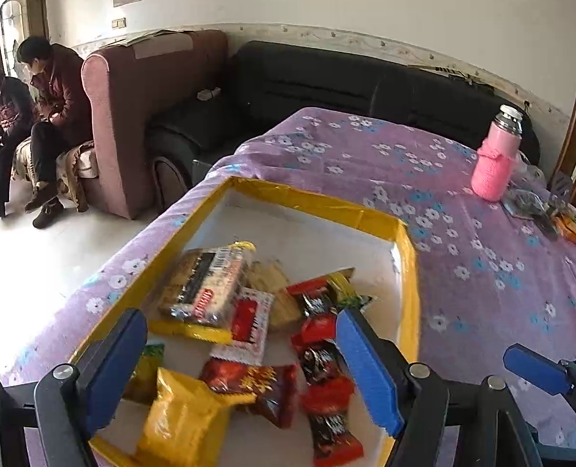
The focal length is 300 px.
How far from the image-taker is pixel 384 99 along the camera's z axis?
1.373 m

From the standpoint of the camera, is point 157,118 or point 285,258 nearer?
point 285,258

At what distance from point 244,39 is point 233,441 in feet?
6.566

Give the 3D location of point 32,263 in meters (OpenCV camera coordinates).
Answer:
(-1.310, 0.164, 1.105)

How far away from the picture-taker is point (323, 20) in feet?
4.626

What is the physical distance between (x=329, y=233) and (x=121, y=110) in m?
1.170

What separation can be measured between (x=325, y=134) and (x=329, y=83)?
1016mm

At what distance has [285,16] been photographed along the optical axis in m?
1.448

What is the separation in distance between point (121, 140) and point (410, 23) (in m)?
1.679

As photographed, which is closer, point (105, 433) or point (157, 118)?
point (105, 433)

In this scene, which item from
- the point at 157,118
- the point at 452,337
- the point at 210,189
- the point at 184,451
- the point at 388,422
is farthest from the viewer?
the point at 157,118

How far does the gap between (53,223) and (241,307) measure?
1730 mm

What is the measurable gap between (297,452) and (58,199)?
1.911 metres

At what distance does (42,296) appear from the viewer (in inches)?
38.74

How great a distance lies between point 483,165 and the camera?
47.3 cm

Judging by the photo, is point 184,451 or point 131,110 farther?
point 131,110

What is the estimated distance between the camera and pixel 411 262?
0.914 ft

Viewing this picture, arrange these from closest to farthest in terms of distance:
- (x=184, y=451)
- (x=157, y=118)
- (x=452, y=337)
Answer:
(x=184, y=451)
(x=452, y=337)
(x=157, y=118)

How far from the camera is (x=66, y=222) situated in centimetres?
136.7

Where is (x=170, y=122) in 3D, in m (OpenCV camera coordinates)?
(-0.527, -0.517, 1.223)

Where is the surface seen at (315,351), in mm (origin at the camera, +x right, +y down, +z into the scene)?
(24, 93, 222)

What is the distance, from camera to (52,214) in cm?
135.2

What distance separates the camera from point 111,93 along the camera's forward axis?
0.961m
